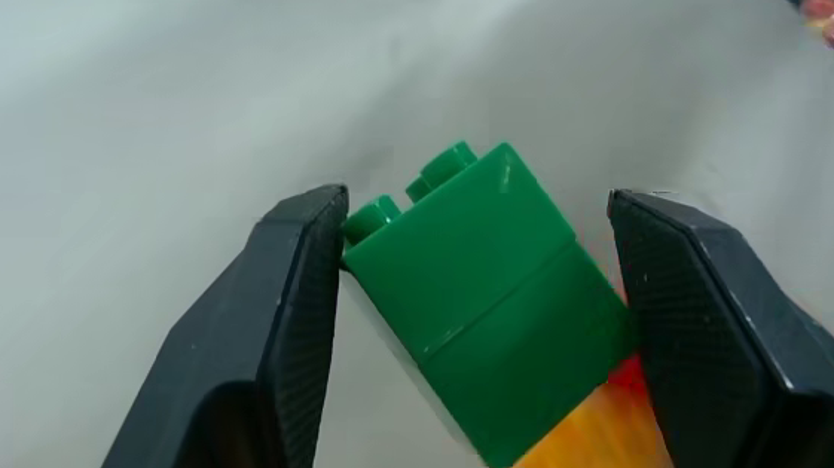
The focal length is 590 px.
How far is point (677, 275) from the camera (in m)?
0.08
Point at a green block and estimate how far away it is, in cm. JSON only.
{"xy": [479, 274], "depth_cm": 9.0}
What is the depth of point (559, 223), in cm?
9.4
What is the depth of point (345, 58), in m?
0.24
